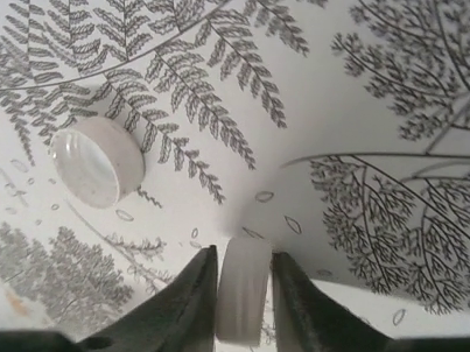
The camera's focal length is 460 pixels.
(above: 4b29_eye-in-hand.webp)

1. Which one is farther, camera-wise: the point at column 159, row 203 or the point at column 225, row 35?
the point at column 159, row 203
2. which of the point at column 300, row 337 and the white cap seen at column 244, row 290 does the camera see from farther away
the white cap seen at column 244, row 290
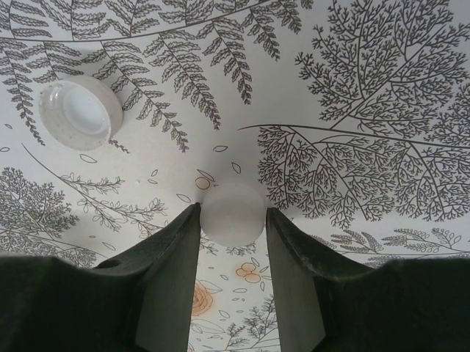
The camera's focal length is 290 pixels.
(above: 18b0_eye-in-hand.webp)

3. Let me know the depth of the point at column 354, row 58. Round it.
11 cm
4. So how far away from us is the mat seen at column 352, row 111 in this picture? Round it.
12 cm
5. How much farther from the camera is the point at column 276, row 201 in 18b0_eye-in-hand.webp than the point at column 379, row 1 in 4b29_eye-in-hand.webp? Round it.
5 cm
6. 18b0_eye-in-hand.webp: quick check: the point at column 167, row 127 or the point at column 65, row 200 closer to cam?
the point at column 167, row 127
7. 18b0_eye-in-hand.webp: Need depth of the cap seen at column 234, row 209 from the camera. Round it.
14 cm
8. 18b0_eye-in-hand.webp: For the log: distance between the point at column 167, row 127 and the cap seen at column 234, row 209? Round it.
5 cm
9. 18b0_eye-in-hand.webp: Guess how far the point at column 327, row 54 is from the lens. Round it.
11 cm
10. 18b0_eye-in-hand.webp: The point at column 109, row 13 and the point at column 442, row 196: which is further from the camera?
the point at column 442, row 196
